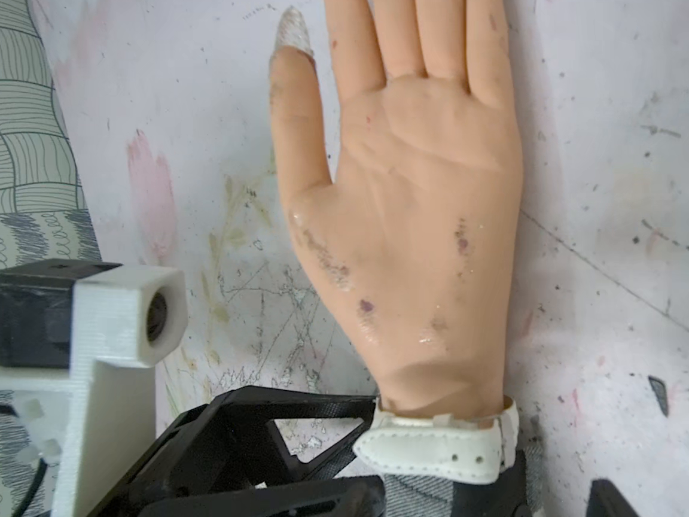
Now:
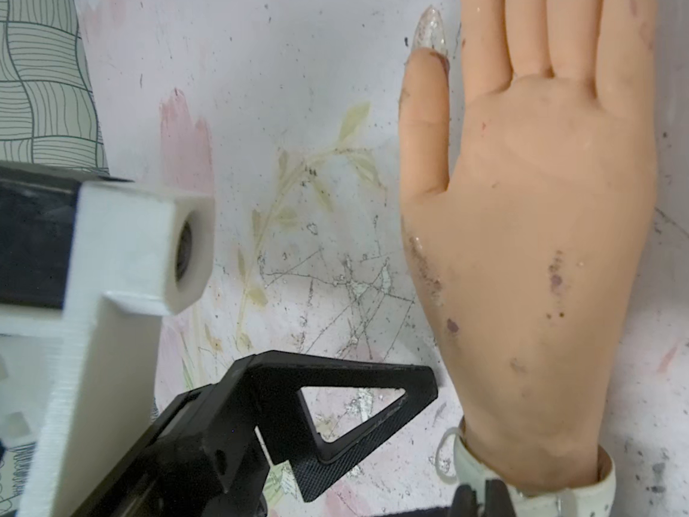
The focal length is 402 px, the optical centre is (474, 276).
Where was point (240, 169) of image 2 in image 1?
[196, 197]
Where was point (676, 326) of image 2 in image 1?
[530, 293]
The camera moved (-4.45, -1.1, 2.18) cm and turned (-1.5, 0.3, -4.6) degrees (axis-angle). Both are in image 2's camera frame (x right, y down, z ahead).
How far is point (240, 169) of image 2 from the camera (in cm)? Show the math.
Same point in image 1: (196, 197)
Lens distortion: small
Without the rotation = (196, 197) rotated by (1.5, -0.3, 4.6) degrees = (199, 163)
Disparity in x = 199 - 240 = -41 px
Pixels from centre = 199 - 474 = -275 px
Depth = (focal length * move right - pixels from centre * move ahead) / disparity = (402 * (-4.45) - (-275) * 2.18) / (-41) = (-1788.9 - (-599.5)) / (-41) = -1189.4 / (-41) = 29.0 cm
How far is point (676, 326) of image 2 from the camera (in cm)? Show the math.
Same point in image 1: (530, 293)
Lens distortion: small
Without the rotation = (530, 293) rotated by (1.5, -0.3, 4.6) degrees = (527, 287)
Disparity in x = 527 - 676 = -149 px
Pixels from centre = 527 - 474 = 53 px
Depth = (focal length * move right - pixels from centre * move ahead) / disparity = (402 * (-4.45) - 53 * 2.18) / (-149) = (-1788.9 - 115.54) / (-149) = -1904.44 / (-149) = 12.8 cm
